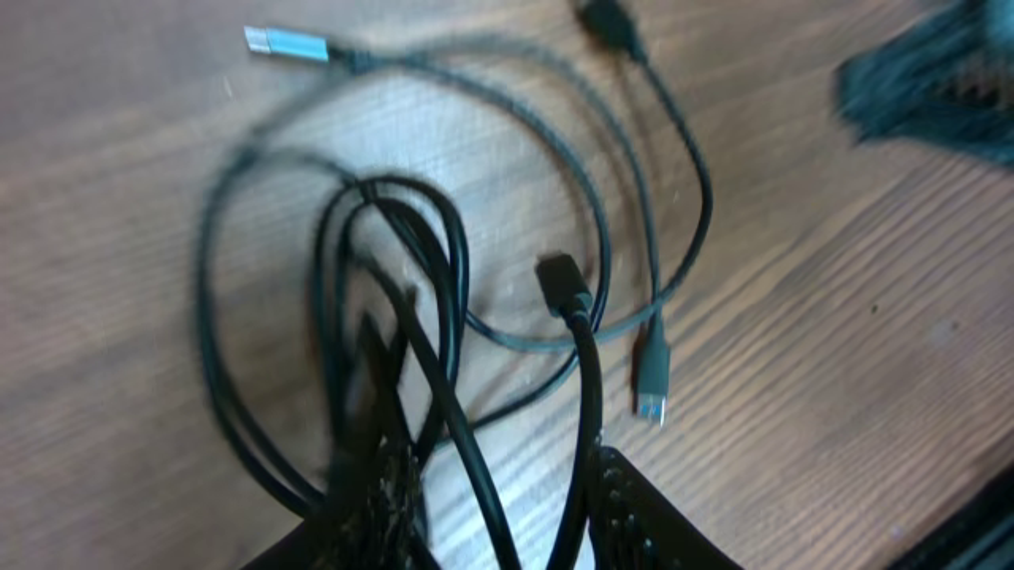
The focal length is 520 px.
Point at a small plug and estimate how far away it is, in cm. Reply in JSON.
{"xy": [653, 355], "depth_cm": 24.1}
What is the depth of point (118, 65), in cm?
18.1
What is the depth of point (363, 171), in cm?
20.5
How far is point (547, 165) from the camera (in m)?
0.23
